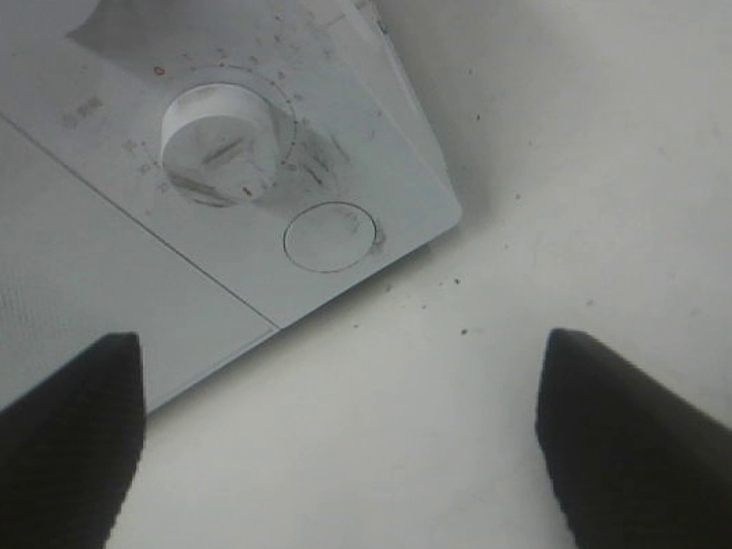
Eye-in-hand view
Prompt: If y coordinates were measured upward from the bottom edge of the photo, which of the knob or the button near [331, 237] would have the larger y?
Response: The knob.

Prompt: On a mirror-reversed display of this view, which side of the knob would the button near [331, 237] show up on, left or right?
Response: Left.

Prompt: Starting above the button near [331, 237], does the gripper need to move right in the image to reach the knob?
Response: No.

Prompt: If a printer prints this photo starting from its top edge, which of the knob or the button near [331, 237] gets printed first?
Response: The knob.

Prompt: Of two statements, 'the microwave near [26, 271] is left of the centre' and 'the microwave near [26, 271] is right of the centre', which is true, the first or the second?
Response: The first.

